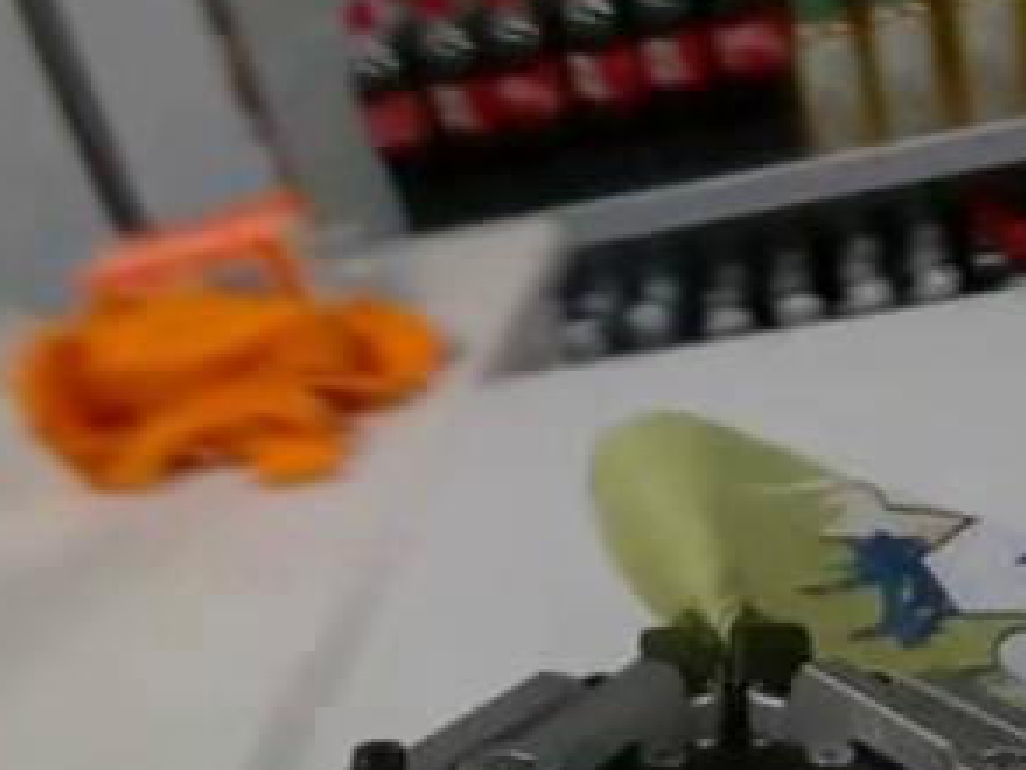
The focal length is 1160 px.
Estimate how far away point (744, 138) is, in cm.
111.5
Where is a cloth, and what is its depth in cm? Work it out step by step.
Pixel: (180, 379)
Opposite edges: (15, 394), (428, 376)
Span in the image = sqrt((428 - 15)^2 + (394 - 376)^2) = 413 px
Physical span: about 24.4 cm
Depth = focal length * physical span / span in the image = 1160 * 24.4 / 413 = 68.5 cm
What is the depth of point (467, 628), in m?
0.46
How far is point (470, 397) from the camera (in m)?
0.65
